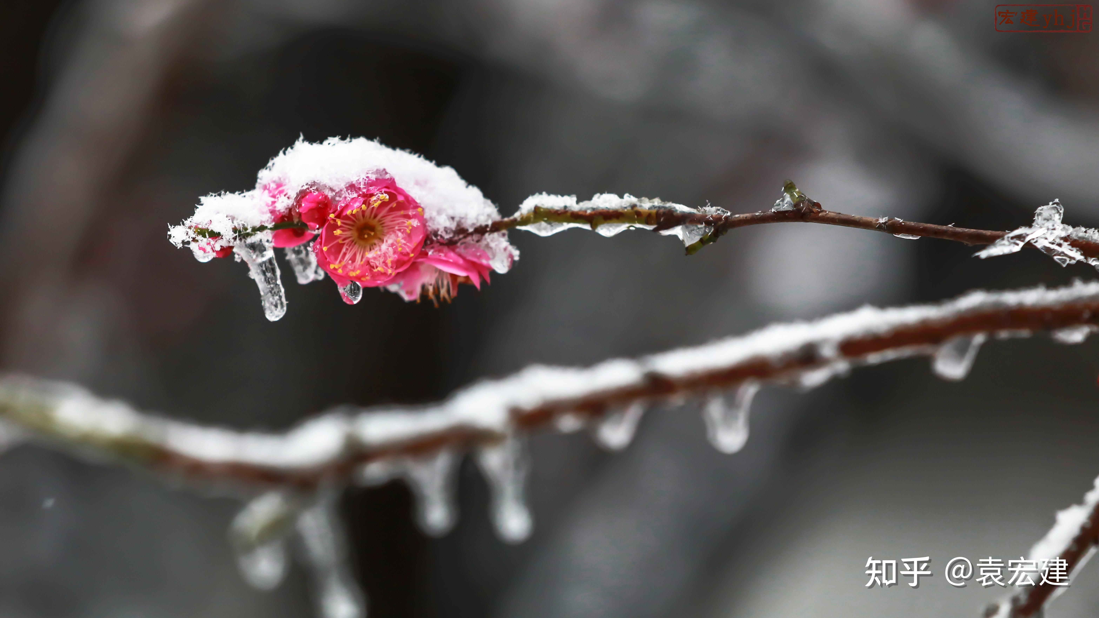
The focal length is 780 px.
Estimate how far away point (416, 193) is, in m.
0.172
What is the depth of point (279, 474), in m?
0.112
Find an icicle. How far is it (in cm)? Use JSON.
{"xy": [507, 486], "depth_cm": 14.0}
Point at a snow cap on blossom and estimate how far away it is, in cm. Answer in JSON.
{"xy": [353, 224], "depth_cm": 16.8}
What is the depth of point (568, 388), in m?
0.128
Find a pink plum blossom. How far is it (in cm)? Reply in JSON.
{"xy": [370, 234], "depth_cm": 17.1}
